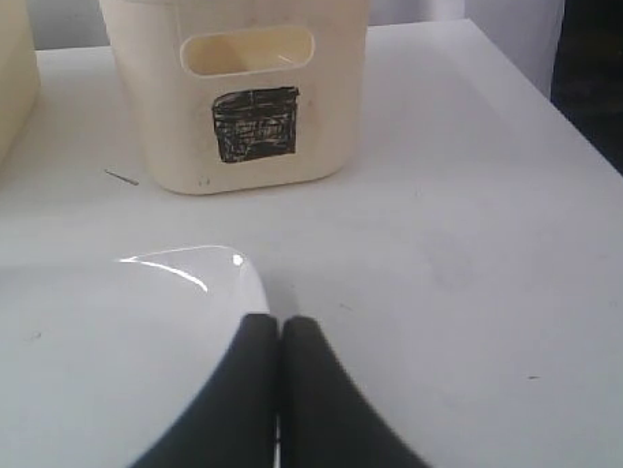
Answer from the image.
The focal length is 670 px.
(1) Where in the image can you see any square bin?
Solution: x=241, y=57
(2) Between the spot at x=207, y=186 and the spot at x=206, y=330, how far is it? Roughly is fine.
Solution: Around 0.12 m
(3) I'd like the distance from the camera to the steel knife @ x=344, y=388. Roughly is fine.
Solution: Not in this picture
